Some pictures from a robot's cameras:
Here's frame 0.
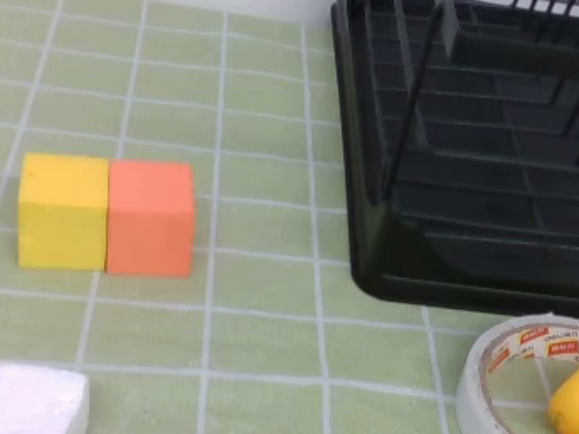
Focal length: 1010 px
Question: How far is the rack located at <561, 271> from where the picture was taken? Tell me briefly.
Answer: The rack located at <561, 271> sits about 18.7 inches away.

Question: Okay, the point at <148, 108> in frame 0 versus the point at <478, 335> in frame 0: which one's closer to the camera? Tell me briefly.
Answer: Pretty sure it's the point at <478, 335> in frame 0.

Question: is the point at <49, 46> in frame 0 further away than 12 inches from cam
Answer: yes

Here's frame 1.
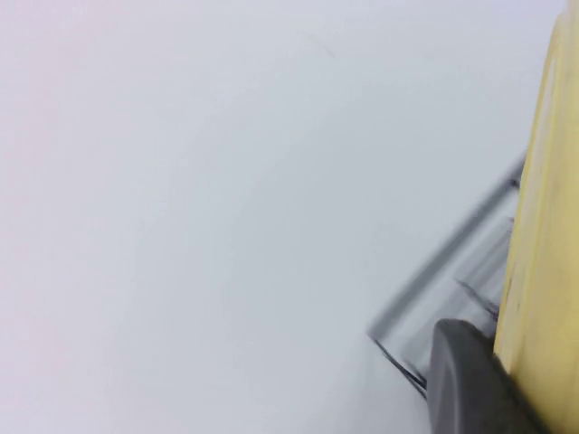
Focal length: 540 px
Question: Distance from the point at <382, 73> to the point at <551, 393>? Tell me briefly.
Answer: It comes to 17.4 inches.

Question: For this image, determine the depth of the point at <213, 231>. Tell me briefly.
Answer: Roughly 19.8 inches from the viewpoint.

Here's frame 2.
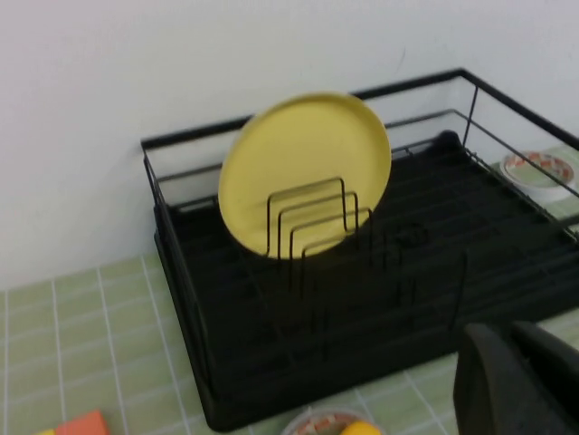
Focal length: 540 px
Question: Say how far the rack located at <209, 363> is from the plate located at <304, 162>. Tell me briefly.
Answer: Roughly 9.7 inches.

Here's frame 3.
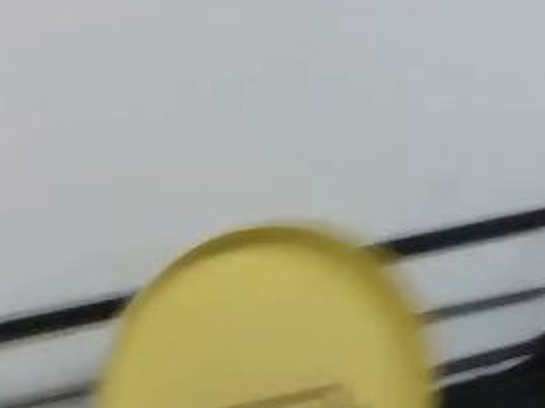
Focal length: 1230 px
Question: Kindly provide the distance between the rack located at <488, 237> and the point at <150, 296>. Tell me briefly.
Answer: Roughly 11.3 inches.

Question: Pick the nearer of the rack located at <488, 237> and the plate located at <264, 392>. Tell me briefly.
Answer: The plate is nearer.

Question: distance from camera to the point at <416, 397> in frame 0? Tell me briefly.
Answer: Roughly 16.9 inches from the viewpoint.

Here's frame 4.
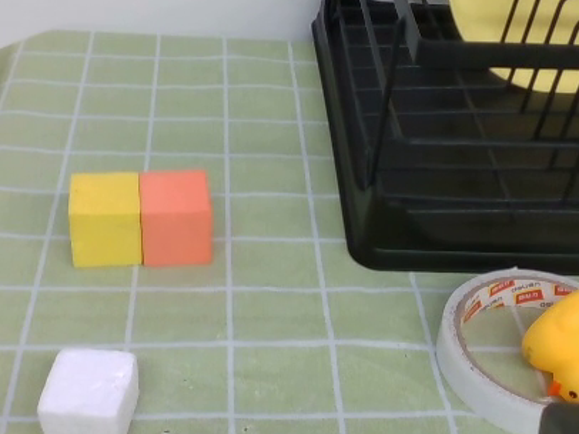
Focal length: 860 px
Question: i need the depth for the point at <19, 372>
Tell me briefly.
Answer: 16.0 inches from the camera.

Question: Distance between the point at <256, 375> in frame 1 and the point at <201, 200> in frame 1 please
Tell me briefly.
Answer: I get 7.7 inches.

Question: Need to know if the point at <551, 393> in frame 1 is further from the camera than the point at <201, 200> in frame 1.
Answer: no

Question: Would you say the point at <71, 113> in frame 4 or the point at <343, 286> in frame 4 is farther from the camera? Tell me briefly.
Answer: Looks like the point at <71, 113> in frame 4.

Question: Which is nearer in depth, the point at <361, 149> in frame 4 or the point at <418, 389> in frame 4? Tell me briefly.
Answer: Closer: the point at <418, 389> in frame 4

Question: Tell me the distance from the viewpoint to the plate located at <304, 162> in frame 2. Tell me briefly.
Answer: That's 23.7 inches.

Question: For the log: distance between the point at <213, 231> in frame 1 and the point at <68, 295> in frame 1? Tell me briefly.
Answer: Approximately 5.4 inches.

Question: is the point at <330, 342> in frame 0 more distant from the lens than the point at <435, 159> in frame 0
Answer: no

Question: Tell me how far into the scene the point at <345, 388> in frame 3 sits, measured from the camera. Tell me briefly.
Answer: Somewhere near 27.6 inches.

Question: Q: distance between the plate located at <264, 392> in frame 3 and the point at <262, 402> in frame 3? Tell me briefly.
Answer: Somewhere around 0.2 inches.

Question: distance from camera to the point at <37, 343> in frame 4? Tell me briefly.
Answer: It's 16.6 inches away.

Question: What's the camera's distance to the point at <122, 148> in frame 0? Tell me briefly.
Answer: Roughly 21.6 inches.

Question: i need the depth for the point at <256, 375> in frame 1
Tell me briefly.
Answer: It's roughly 22.0 inches from the lens.

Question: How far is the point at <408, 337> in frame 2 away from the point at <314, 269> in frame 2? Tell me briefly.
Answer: Close to 5.9 inches.

